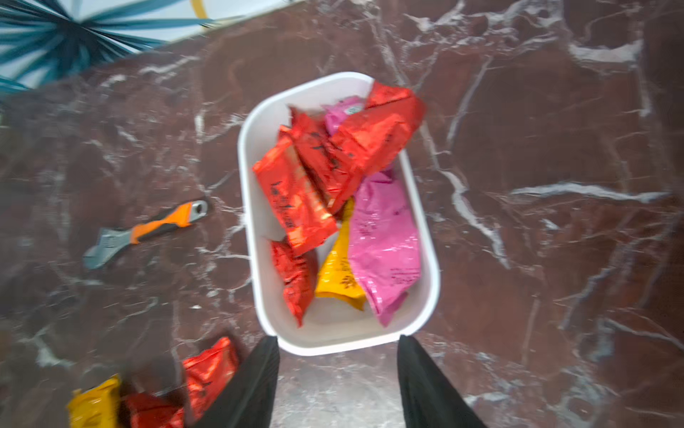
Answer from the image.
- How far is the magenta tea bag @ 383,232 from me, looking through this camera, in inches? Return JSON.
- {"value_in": 8.1}
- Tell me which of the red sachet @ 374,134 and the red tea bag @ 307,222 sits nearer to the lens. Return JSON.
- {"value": "red sachet"}
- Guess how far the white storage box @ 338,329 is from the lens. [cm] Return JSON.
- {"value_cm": 24.1}
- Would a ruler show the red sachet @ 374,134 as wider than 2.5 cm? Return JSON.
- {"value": true}
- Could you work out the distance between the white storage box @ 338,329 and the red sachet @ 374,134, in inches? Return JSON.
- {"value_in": 7.0}
